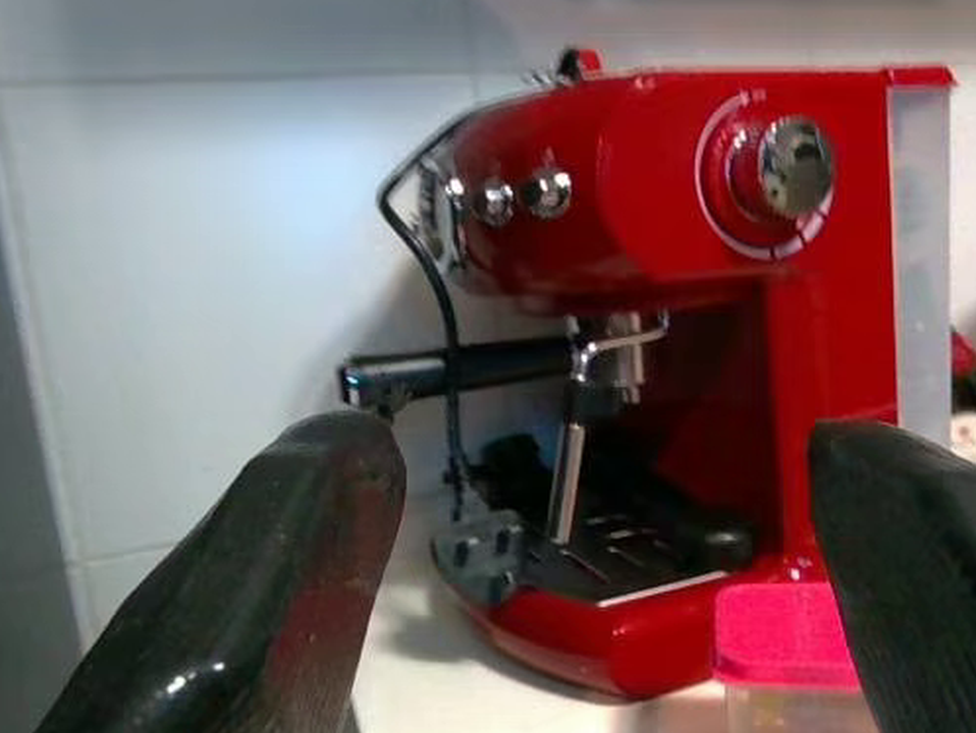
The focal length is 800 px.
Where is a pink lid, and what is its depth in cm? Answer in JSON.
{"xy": [778, 629], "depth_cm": 28.0}
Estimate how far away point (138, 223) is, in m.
0.497
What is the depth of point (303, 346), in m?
0.538
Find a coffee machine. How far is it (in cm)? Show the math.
Location: (731, 234)
Opposite edges: (630, 696), (658, 72)
Span in pixels = √((658 - 630)² + (696 - 72)²) = 625 px
Physical span ≈ 28.0 cm
Depth = focal length × physical span / span in pixels = 800 × 28.0 / 625 = 35.8 cm
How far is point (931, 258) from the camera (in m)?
0.419
